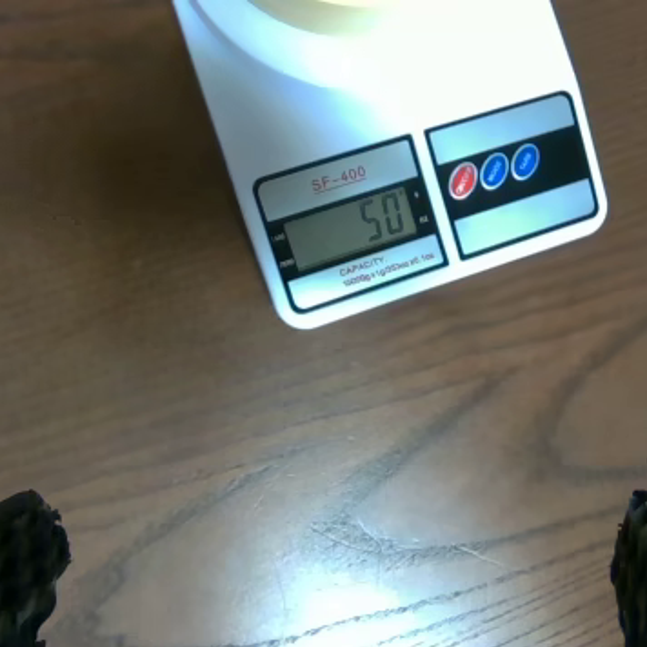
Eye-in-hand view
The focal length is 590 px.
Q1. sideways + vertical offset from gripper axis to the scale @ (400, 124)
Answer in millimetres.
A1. Right 23 mm, then up 41 mm.

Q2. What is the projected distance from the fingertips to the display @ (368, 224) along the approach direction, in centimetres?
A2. Roughly 16.2 cm.

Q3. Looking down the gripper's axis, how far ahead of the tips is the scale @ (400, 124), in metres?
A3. Roughly 0.178 m.

